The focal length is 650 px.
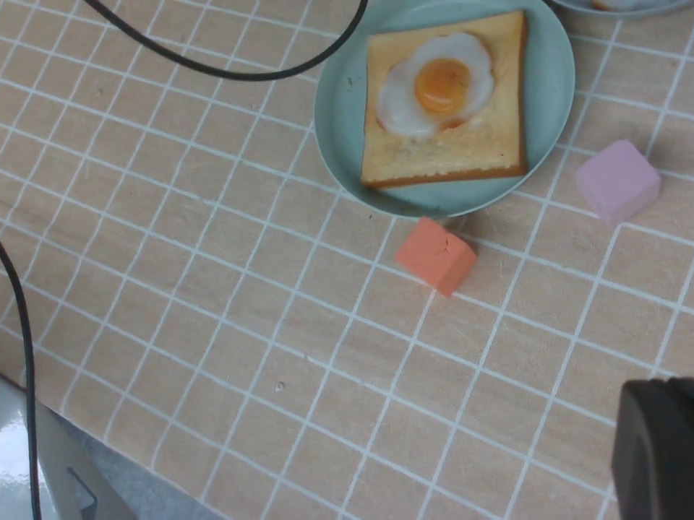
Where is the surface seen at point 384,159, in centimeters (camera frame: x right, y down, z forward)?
(2.7, -7.1, 46.0)

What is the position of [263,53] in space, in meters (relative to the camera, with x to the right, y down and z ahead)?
(-0.068, -0.170, 0.552)

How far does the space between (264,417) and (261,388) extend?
0.067 feet

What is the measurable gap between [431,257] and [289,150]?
166 millimetres

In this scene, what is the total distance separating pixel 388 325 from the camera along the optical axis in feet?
1.460

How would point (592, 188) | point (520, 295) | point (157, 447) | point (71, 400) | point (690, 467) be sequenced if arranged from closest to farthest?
point (690, 467)
point (592, 188)
point (520, 295)
point (157, 447)
point (71, 400)

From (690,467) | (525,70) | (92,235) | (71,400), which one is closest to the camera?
(690,467)

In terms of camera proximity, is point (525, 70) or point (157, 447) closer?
point (525, 70)

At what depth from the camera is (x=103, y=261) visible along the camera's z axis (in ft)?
1.816

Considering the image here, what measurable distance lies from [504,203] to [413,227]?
6.5 cm

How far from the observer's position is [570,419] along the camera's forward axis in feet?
1.260

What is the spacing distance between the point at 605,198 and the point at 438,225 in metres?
0.102

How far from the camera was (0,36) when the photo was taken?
685 millimetres

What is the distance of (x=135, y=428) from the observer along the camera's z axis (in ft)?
1.635

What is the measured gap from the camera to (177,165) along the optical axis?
0.552m

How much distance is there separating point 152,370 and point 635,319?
346 mm

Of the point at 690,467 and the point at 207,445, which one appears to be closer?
the point at 690,467

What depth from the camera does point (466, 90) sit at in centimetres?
44.4

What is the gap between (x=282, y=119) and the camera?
1.724ft

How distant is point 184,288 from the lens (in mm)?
517

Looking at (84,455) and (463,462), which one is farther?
(84,455)

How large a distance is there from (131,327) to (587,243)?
1.137 feet

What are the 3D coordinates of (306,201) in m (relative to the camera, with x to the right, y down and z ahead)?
(-0.030, -0.044, 0.496)
